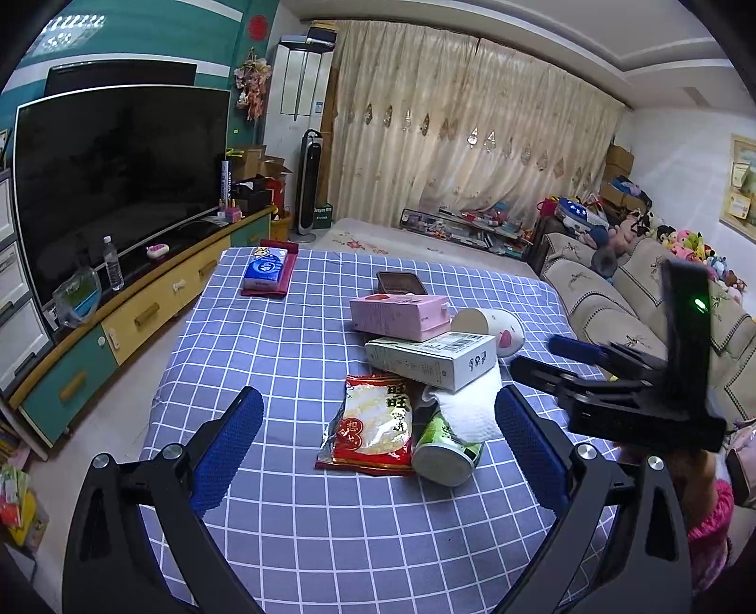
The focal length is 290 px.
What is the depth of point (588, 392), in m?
0.124
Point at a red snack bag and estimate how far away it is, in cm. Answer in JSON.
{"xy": [371, 425], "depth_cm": 23.6}
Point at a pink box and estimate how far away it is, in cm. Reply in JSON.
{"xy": [399, 317], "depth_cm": 29.3}
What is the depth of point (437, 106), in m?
2.188
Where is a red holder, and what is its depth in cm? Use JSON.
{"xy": [289, 268], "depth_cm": 44.0}
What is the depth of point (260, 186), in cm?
184.0
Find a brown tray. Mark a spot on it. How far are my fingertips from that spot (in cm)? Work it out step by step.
Where the fingertips would meet: at (374, 387), depth ≈ 13.1 cm
Brown tray: at (402, 284), depth ≈ 43.8 cm
Ahead = object depth - fingertip depth = 43.8 - 13.1 = 30.7 cm
Right of the fingertips ≈ 4.1 cm
Down from the fingertips ≈ -7.6 cm
Straight-line distance = √(ahead² + right² + down²) = √(30.7² + 4.1² + (-7.6)²) = 31.9 cm
